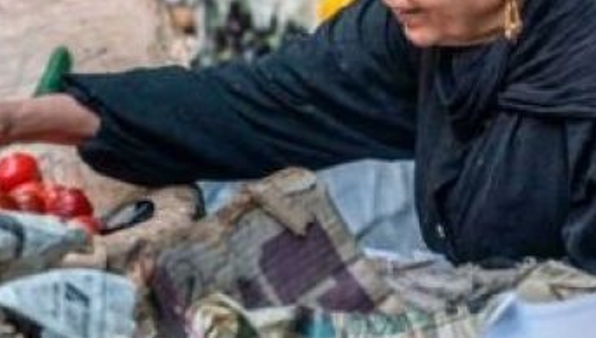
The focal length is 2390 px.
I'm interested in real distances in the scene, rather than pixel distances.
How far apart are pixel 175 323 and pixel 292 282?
22 cm

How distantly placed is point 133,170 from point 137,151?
0.17ft

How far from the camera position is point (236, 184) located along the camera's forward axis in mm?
4999

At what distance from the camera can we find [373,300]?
12.1ft

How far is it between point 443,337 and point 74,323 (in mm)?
552

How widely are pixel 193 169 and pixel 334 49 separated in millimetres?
368

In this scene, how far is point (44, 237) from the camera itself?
3.49 m

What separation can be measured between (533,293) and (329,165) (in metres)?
1.27

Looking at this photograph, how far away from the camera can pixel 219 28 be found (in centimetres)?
885

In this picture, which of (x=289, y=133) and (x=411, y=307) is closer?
(x=411, y=307)

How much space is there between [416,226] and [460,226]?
0.65 m

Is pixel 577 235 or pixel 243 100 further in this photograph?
pixel 243 100

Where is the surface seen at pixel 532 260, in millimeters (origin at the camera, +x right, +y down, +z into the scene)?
(383, 148, 3933)

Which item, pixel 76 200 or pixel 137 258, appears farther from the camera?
pixel 76 200

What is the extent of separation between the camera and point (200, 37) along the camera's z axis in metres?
8.82

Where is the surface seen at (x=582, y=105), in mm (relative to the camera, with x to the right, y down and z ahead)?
(454, -101, 3830)

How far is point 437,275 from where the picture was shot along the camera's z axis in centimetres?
386

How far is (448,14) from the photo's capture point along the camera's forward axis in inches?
156

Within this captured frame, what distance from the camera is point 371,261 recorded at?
3.81m

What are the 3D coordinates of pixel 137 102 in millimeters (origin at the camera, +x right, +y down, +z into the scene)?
(-316, -130, 4686)

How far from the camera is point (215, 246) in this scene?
372 cm
